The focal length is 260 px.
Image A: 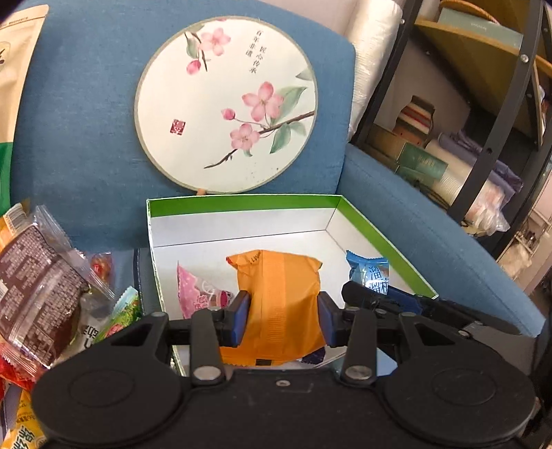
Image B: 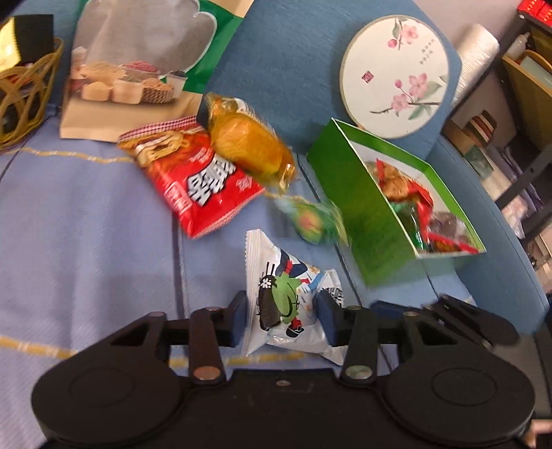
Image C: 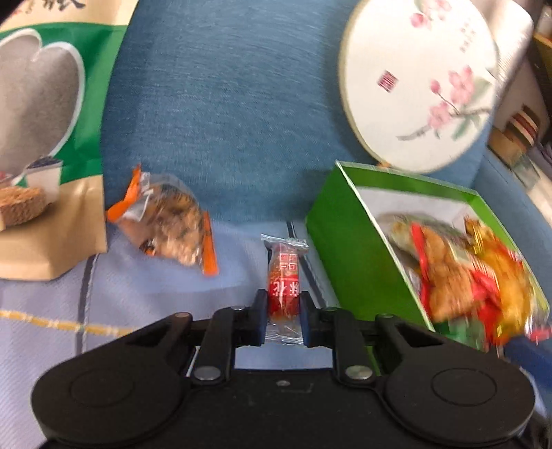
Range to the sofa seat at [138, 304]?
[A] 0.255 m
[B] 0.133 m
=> [B]
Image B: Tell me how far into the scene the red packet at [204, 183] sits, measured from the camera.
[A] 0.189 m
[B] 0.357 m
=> [A]
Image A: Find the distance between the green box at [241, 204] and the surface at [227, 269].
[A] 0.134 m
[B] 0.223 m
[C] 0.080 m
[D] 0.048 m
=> [C]
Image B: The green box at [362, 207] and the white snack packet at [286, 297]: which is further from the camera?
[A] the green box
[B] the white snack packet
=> [A]
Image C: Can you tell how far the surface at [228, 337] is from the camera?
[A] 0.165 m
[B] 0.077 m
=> [B]
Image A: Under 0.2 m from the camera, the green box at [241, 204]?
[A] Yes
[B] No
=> [B]
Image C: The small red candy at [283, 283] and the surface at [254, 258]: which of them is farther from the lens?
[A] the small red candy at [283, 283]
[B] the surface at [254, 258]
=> [B]
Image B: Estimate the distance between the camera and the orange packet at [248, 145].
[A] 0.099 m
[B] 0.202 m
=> [B]
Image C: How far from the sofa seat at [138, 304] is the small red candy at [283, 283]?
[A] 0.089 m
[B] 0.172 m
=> [A]
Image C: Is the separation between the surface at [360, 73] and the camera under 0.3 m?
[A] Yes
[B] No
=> [A]
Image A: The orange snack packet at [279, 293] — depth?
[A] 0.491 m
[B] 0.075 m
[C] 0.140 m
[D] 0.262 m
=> [C]
